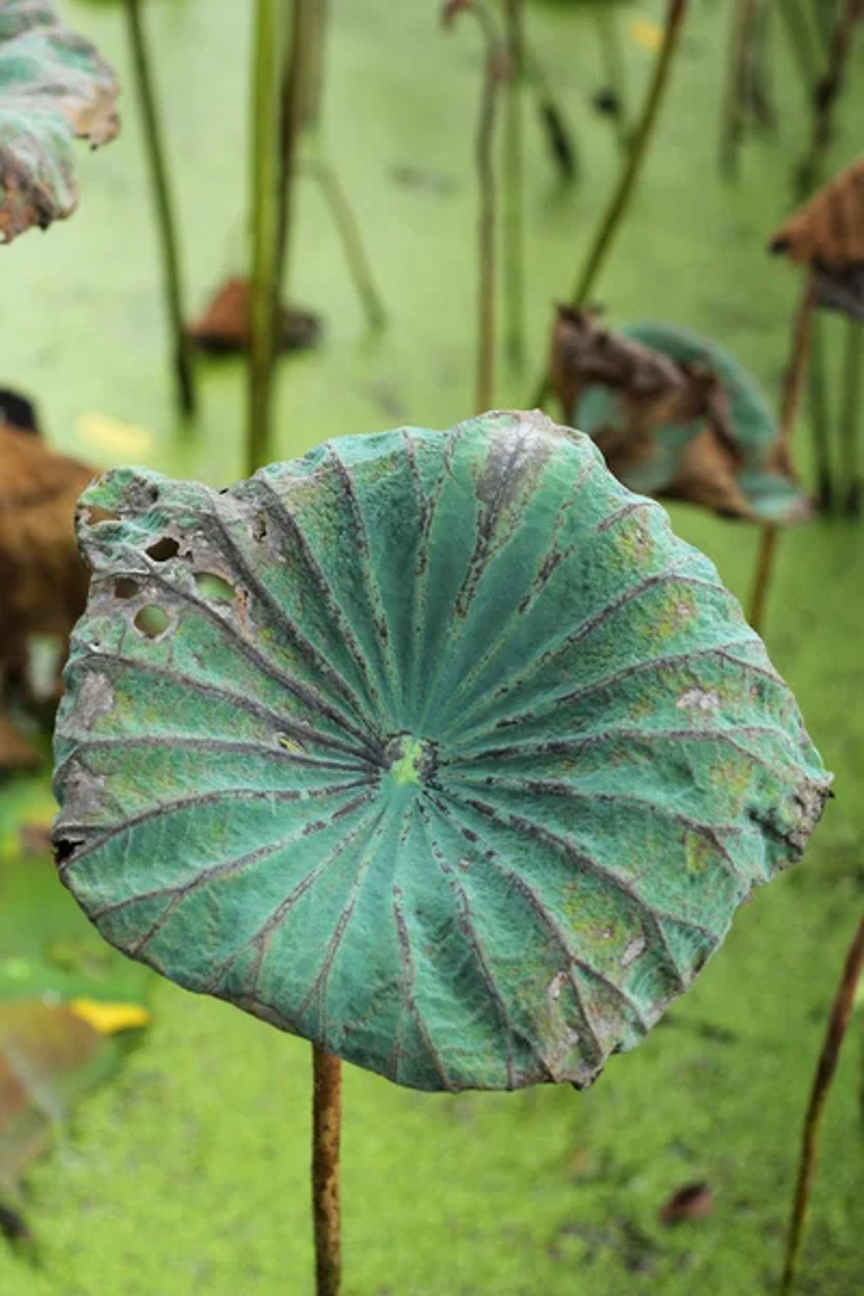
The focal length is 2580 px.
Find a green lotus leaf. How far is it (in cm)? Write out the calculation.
Position in the image: (424, 750)
Endpoints: (74, 666), (800, 841)
Size in the image = sqrt((800 - 74)^2 + (841 - 666)^2) = 747 px
Physical size ≈ 35.0 cm
Depth = focal length * physical size / size in the image = 2580 * 35.0 / 747 = 120.9 cm
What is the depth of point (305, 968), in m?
1.17
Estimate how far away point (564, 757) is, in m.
1.23
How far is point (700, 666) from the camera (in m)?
1.21
